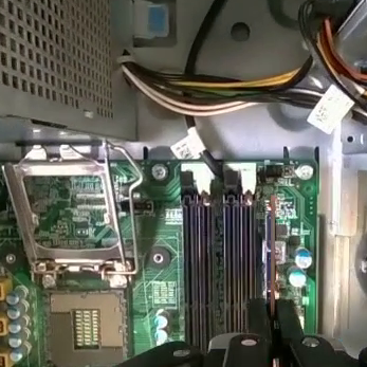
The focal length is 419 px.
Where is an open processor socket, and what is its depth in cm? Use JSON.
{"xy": [88, 326], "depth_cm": 21.3}
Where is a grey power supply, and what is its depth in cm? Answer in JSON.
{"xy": [9, 26], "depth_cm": 9.5}
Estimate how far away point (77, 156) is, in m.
0.179
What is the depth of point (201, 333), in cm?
21.1
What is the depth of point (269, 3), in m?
0.210
